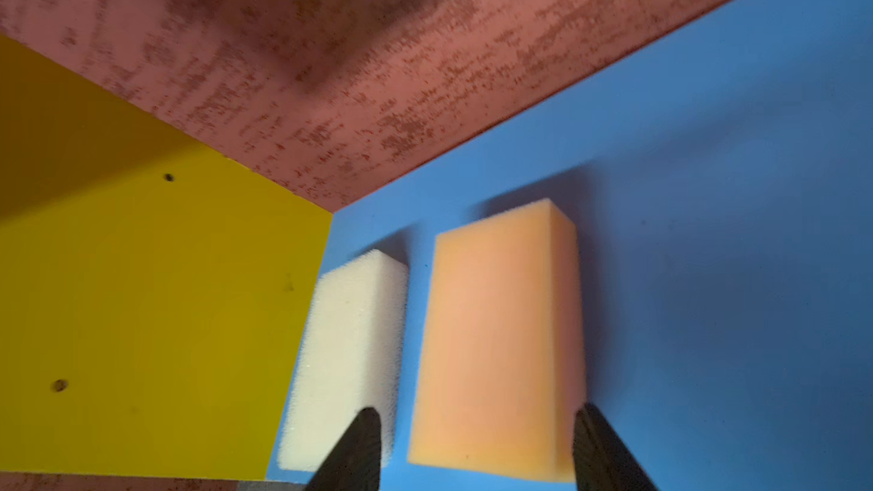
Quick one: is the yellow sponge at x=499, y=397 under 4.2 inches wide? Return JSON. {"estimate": true}
